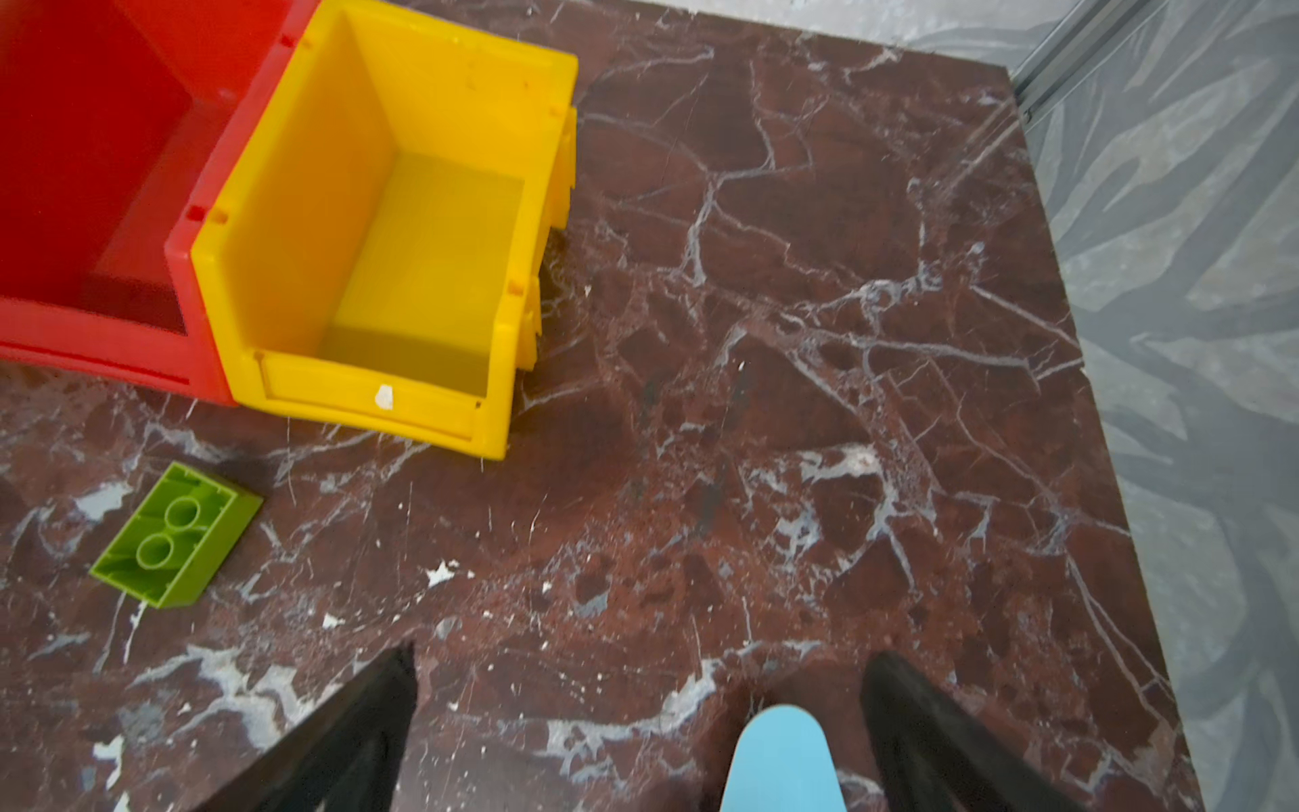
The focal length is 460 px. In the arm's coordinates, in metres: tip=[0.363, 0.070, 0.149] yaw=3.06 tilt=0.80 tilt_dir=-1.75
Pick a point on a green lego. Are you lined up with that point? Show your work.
Green lego: pixel (160, 562)
Where the gripper would land if lowered vertically: (598, 616)
Offset right in the image ≈ -0.190 m
Offset up in the image ≈ 0.024 m
Image right, in the arm's axes = (cos(yaw), sin(yaw)) = (cos(3.06), sin(3.06)) = (-0.997, 0.082)
Image up, in the arm's axes = (-sin(yaw), cos(yaw)) = (-0.082, -0.997)
Move = offset right × image right + offset up × image up = -0.190 × (-0.997, 0.082) + 0.024 × (-0.082, -0.997) = (0.187, -0.040) m
Target = tip + move = (0.363, 0.070) + (0.187, -0.040) = (0.550, 0.030) m
Distance to move = √(0.187² + (-0.040)²) = 0.191 m
Lined up (within 0.02 m)? 0.191 ≥ 0.02, so no
